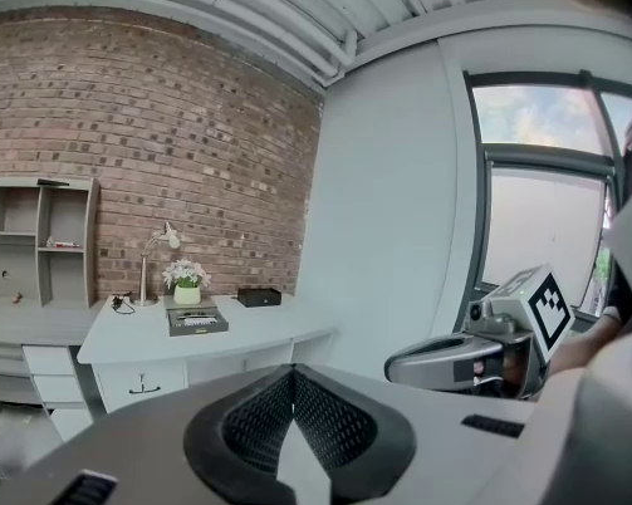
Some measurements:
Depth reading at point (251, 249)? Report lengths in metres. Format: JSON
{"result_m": 1.253}
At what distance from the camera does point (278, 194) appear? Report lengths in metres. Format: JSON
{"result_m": 1.352}
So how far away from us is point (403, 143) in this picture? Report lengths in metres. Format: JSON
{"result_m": 1.073}
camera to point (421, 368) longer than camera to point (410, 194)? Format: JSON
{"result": false}
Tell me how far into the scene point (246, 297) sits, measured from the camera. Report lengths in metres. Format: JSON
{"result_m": 1.006}
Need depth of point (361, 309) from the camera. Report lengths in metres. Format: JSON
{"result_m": 1.151}
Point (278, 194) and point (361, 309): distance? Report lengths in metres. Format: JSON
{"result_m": 0.982}
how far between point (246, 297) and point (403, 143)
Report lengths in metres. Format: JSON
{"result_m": 1.316}
